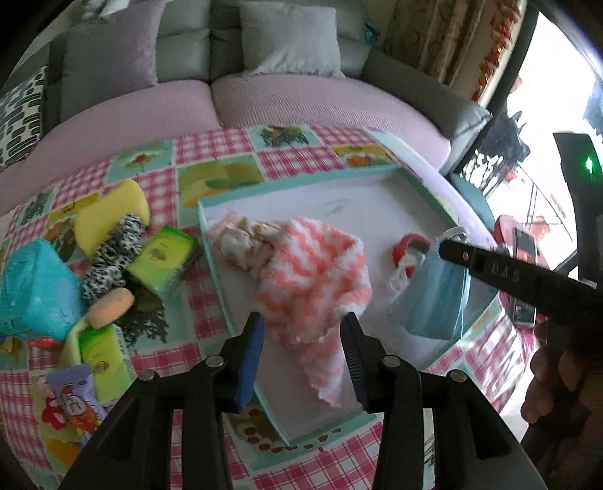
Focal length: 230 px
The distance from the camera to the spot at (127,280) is eighteen centimetres.
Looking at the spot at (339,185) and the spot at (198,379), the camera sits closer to the spot at (198,379).
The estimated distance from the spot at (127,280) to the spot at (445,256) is twenty-eight centimetres.
